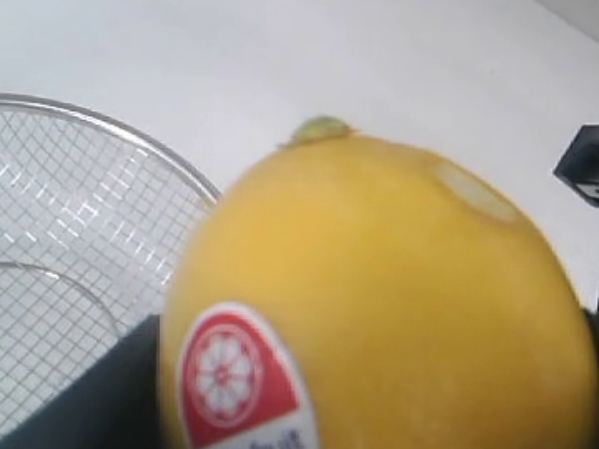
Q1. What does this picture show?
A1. A round yellow-orange fruit with a red and white sticker is held up close to the camera, with a wire mesh basket on a white surface behind it.

Q2. How far is point (138,293) to the point at (381,366) in mm? Tell me briefly.
A2. Straight-line distance, point (138,293) to the point at (381,366): 302 millimeters.

Q3. Need depth of the point at (381,366) from the camera. In mm, please. Use a full sentence.
A3. Relative to the camera, the point at (381,366) sits at a depth of 82 millimeters.

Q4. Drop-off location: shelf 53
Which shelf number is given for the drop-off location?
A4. Shelf 53

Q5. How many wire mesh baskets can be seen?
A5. There is one wire mesh basket.

